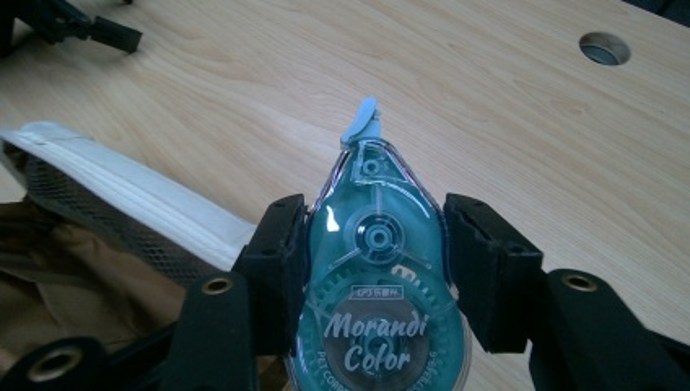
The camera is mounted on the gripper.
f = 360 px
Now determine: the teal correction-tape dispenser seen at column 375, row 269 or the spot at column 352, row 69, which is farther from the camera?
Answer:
The spot at column 352, row 69
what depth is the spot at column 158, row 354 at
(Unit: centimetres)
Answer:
6.2 cm
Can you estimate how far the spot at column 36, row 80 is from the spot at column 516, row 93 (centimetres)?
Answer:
46.5 cm
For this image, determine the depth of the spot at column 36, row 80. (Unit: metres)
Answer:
0.346 m
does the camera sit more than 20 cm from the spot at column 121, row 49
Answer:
Yes
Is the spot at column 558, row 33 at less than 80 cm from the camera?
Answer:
Yes
